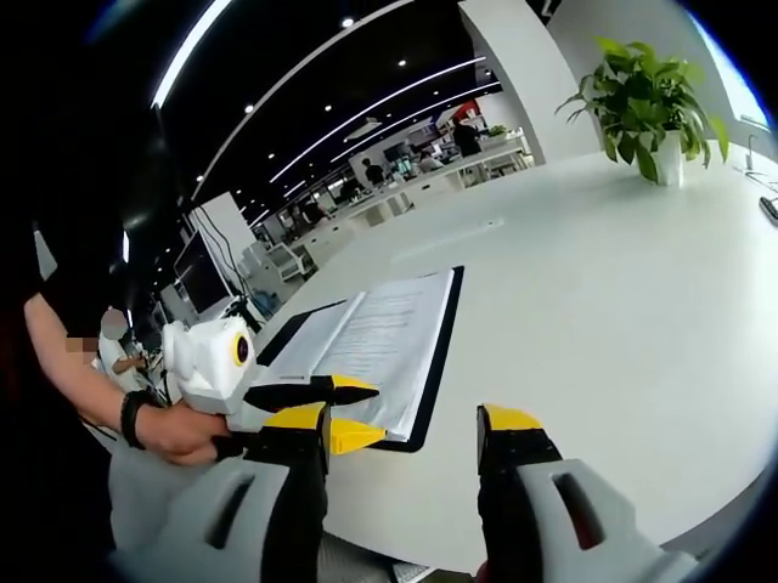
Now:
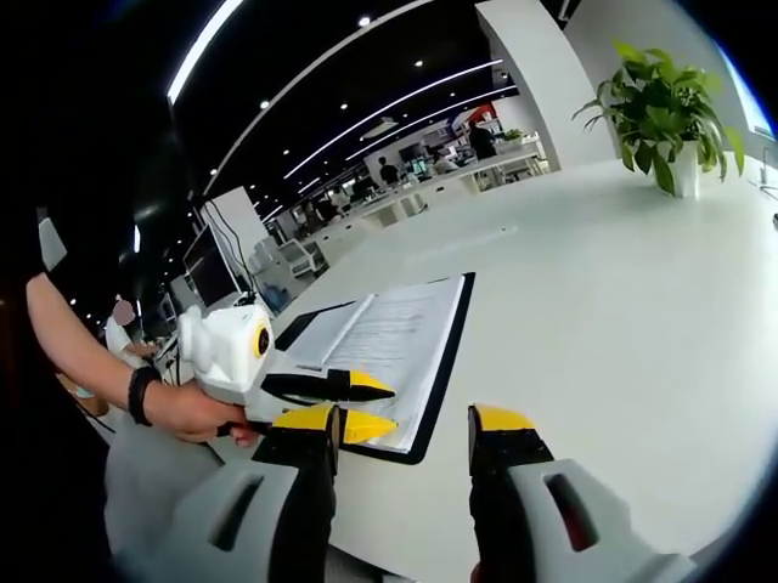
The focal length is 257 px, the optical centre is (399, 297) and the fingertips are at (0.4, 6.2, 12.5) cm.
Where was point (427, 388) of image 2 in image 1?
[422, 377]
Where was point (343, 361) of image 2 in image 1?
[336, 358]
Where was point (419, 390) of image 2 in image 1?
[415, 379]
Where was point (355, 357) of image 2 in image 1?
[350, 353]
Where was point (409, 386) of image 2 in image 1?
[402, 377]
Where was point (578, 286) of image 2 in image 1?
[565, 274]
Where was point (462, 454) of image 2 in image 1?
[470, 450]
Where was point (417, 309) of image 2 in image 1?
[408, 303]
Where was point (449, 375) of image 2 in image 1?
[443, 365]
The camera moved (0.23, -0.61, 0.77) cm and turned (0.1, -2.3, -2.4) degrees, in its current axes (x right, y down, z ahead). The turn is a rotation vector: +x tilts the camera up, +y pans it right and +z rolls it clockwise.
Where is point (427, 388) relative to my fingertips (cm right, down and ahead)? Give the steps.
Same point in image 1: (422, 377)
Lens distortion: small
Without the rotation = (422, 377) rotated by (-0.1, 2.3, 2.4) degrees = (429, 379)
Parallax in y = 379 − 388 = -9 px, too small to triangulate
Depth ≈ 24.0 cm
Right of the camera ≈ 2.7 cm
Down from the camera ≈ 8.9 cm
From the fingertips = (right, down, depth) − fingertips = (2.7, 8.9, 24.0) − (0.4, 6.2, 12.5) = (2.3, 2.7, 11.5) cm
Between the fingers? no
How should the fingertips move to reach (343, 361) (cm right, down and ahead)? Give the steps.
Same point in image 1: (336, 358)
Lens distortion: small
Without the rotation = (336, 358) rotated by (-0.1, 2.3, 2.4) degrees = (344, 355)
Parallax in y = 355 − 361 = -6 px, too small to triangulate
Depth ≈ 34.6 cm
Right of the camera ≈ -7.8 cm
Down from the camera ≈ 9.0 cm
From the fingertips = (right, down, depth) − fingertips = (-7.8, 9.0, 34.6) − (0.4, 6.2, 12.5) = (-8.2, 2.8, 22.1) cm
Between the fingers? no
